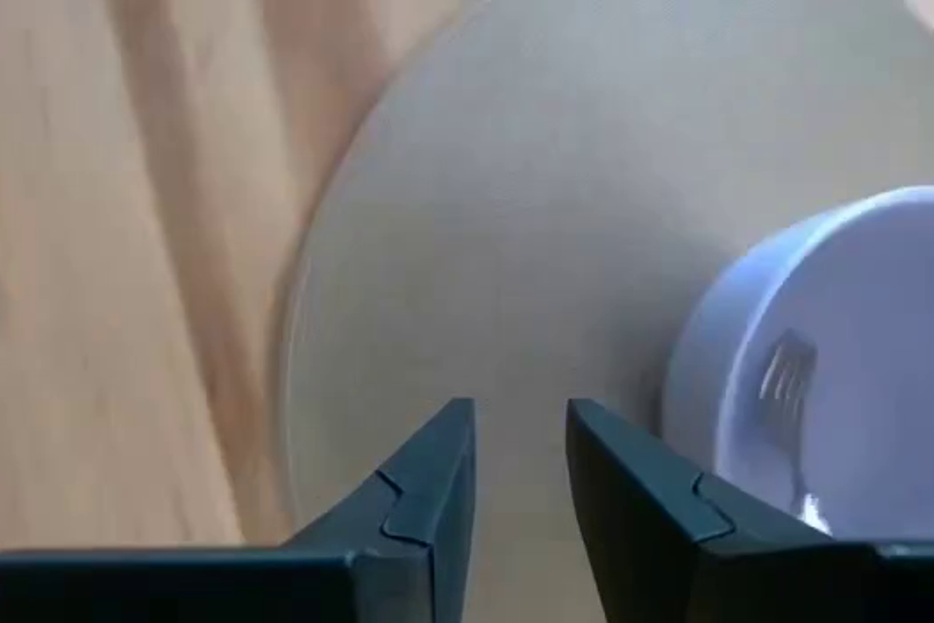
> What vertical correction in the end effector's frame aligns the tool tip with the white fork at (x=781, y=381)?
It's 2.2 in down.
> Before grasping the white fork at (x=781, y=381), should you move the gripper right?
yes
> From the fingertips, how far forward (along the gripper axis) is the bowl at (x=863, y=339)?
Around 4.9 in forward.
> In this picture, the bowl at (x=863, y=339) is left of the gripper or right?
That's right.
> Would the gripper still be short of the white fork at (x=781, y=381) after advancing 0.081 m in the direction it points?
yes
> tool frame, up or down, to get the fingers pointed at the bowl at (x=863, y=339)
Shift down.
